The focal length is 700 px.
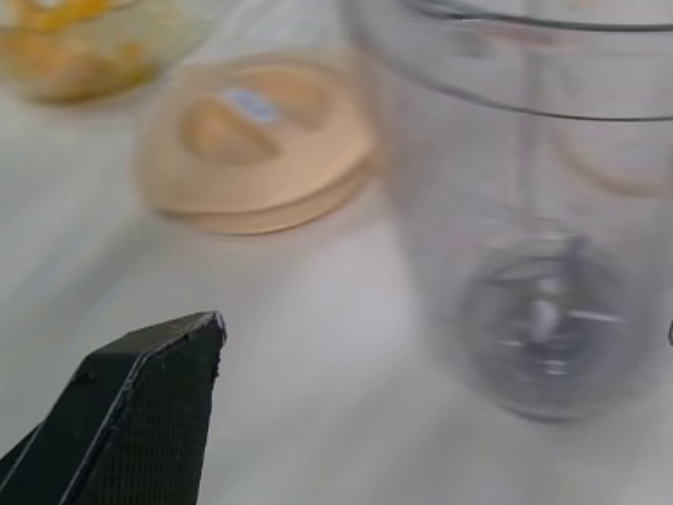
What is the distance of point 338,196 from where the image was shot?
1.151 ft

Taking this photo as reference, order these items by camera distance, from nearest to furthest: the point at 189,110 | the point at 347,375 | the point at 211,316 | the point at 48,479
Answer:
the point at 48,479, the point at 211,316, the point at 347,375, the point at 189,110

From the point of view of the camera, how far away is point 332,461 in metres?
0.257

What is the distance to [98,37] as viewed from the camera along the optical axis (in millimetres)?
422

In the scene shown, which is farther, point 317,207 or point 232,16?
point 232,16

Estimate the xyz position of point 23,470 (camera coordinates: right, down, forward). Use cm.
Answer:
(-2.7, 1.9, 6.2)

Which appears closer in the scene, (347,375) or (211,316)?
(211,316)

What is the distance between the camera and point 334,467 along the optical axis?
255 mm

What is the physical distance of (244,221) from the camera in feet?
1.134

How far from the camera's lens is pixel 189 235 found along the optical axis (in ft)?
1.154

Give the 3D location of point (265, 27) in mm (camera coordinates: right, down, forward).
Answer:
(-45, -148, 470)

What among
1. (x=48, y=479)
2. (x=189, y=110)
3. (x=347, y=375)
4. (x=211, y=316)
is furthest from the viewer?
(x=189, y=110)

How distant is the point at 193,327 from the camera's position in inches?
3.59

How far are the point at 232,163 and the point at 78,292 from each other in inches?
3.75

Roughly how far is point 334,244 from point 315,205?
0.026 meters

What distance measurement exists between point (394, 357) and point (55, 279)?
0.173 meters

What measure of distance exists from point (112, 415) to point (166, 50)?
0.417 metres

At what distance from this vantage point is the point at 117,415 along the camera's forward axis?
6.7 cm

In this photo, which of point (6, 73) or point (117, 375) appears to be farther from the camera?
point (6, 73)

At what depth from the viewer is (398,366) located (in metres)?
0.279

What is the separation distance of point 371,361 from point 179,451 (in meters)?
0.205

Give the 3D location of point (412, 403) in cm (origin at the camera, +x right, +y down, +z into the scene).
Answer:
(3.0, 5.9, 26.7)

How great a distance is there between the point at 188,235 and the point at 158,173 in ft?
0.118
